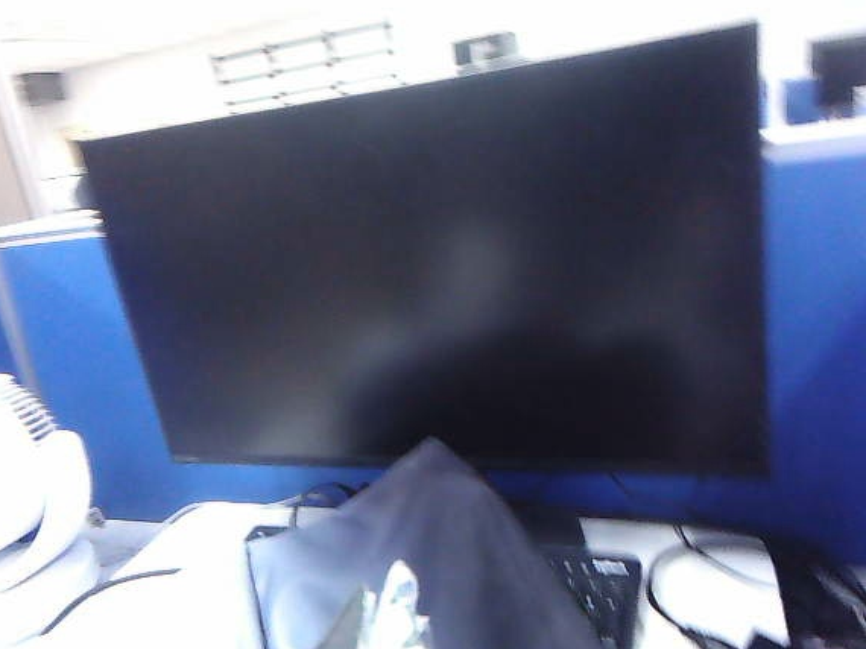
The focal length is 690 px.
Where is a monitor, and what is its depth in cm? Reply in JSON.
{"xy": [445, 263], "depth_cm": 61.3}
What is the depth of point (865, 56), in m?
1.875
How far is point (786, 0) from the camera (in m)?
3.298
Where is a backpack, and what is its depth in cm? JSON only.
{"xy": [445, 567], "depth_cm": 48.1}
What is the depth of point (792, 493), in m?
0.699
